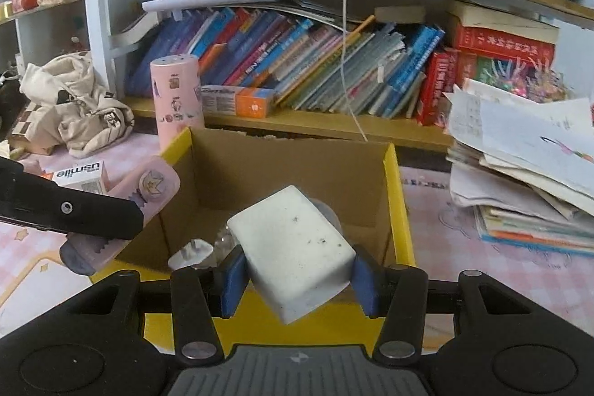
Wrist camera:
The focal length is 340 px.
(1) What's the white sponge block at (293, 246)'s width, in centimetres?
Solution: I'd put it at 4.3 cm.
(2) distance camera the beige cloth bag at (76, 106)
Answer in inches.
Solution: 22.2 in, roughly.
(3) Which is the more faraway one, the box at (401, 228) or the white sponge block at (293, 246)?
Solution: The box.
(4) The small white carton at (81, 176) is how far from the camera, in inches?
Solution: I'd say 16.9 in.
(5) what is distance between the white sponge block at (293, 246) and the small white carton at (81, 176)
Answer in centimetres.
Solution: The distance is about 43.5 cm.
